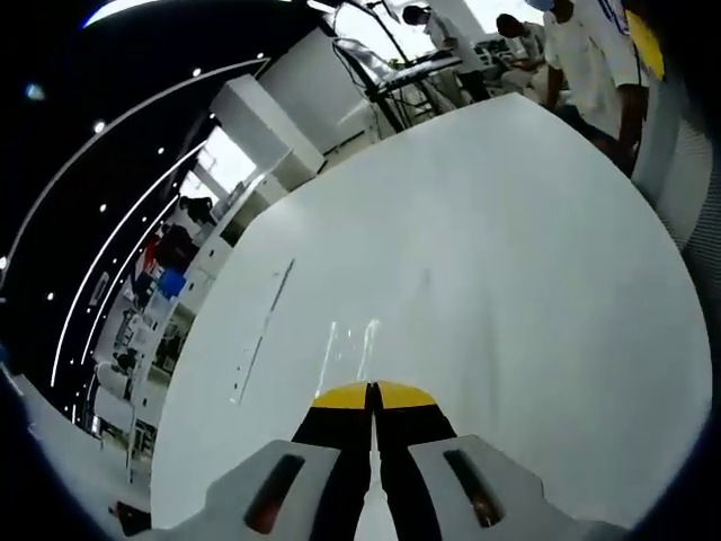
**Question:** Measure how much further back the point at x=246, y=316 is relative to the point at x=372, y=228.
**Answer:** approx. 0.084 m

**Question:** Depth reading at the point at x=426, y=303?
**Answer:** approx. 0.233 m

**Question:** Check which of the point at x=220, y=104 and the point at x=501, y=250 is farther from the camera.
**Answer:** the point at x=220, y=104

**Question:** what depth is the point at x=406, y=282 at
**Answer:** approx. 0.267 m

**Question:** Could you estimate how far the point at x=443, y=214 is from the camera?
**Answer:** approx. 0.298 m

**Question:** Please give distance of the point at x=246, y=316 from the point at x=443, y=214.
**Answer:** approx. 0.430 m

